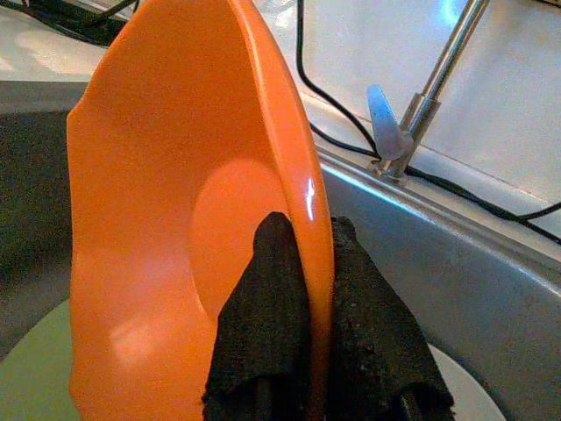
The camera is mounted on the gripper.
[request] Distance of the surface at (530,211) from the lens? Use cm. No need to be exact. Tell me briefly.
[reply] Maybe 37 cm.
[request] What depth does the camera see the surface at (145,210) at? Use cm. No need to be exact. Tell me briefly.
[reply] Roughly 21 cm from the viewpoint.
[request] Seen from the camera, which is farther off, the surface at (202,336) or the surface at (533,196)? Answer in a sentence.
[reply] It's the surface at (533,196).
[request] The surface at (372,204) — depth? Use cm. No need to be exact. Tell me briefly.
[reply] 34 cm from the camera.
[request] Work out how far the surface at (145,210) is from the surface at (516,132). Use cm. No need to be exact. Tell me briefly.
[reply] 37 cm or so.
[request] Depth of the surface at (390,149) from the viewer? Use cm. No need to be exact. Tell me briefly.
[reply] Estimated at 33 cm.
